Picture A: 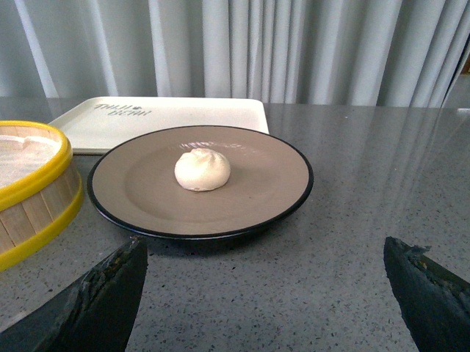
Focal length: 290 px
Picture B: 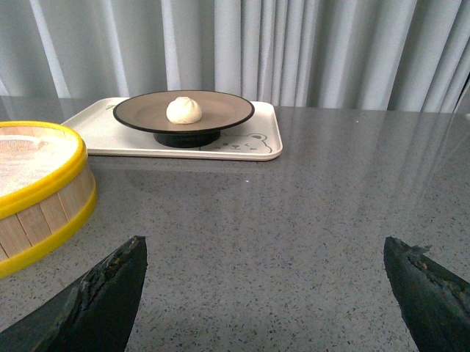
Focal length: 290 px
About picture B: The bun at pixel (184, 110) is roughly 5.7cm across.
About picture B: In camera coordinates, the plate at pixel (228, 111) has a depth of 51.9cm.
